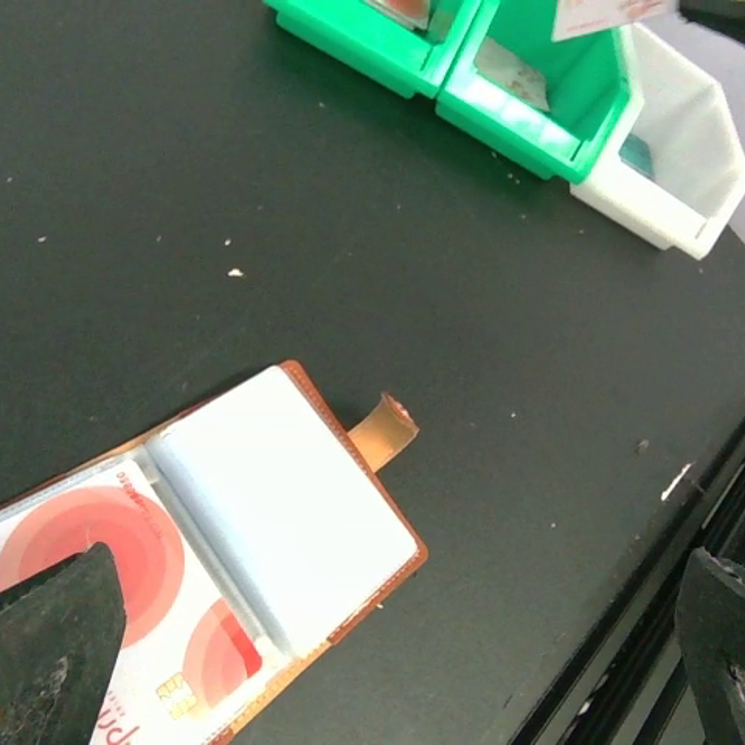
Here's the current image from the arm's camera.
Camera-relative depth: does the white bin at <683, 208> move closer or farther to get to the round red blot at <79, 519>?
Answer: Closer.
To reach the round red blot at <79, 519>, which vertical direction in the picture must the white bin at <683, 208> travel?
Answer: Down.
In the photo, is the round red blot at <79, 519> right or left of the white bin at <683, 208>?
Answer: Left.
